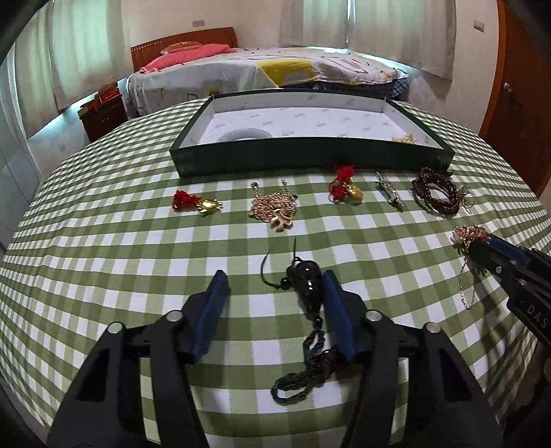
Operator: Depth estimate for the spot at pixel (355, 382), please.
Robot: 8.3 centimeters
Operator: how far away is the spot at pixel (366, 244) from the camera in this shot
Robot: 14.4 centimeters
Operator: Is the gap between the camera and the spot at pixel (286, 346) smaller than 16 centimeters?
Robot: yes
Operator: Report the depth value at the spot at pixel (380, 261).
Robot: 13.4 centimeters
